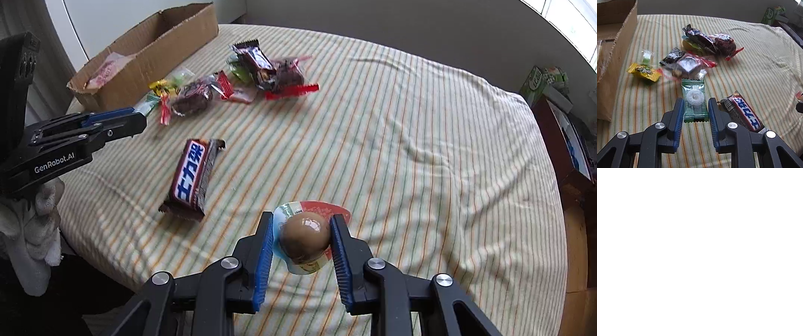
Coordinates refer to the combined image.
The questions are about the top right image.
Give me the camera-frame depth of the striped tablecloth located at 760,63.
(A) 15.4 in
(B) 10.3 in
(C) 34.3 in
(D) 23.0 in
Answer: (B)
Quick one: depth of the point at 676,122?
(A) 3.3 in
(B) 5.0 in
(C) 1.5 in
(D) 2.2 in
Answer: (A)
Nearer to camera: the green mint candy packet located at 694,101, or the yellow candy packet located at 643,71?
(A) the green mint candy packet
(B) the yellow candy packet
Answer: (A)
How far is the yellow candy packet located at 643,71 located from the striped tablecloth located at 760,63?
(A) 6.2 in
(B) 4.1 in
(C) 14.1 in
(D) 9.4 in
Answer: (D)
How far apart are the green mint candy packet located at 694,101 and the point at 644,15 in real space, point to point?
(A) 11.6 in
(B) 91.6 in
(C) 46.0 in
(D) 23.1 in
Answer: (A)
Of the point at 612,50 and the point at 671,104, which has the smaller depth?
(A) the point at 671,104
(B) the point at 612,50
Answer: (B)
